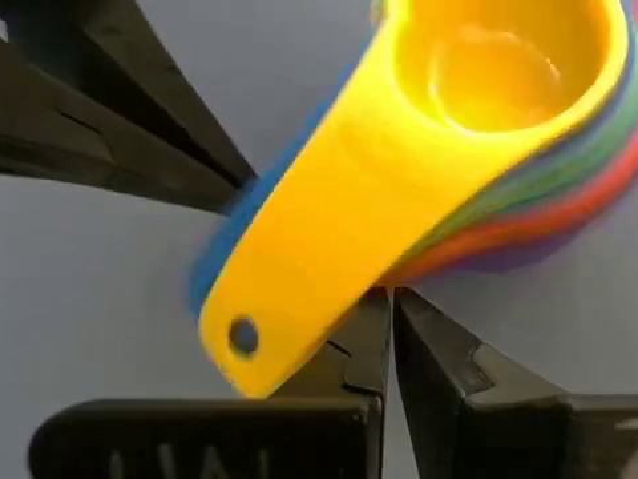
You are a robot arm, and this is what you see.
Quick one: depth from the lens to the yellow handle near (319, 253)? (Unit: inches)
4.1 in

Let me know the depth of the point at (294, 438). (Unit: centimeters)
3.6 cm

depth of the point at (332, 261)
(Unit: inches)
4.0 in

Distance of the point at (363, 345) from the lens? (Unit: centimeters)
7.4 cm

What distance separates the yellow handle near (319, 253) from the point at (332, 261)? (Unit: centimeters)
0.4 cm

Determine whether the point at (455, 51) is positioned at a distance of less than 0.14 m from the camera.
yes

